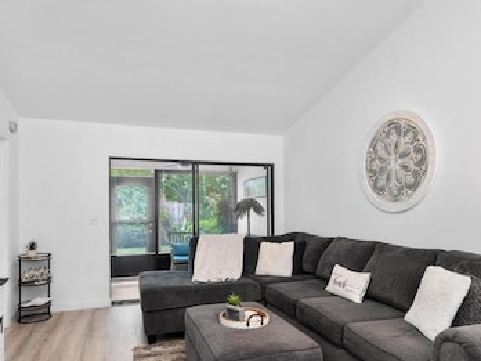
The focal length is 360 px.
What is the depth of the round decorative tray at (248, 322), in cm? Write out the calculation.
Edges: (218, 319), (269, 316)
Actual size: about 34.1 cm
Apparent size = sqrt((269 - 218)^2 + (319 - 316)^2) = 51 px
Distance = focal length * actual size / apparent size = 360 * 34.1 / 51 = 240.7 cm
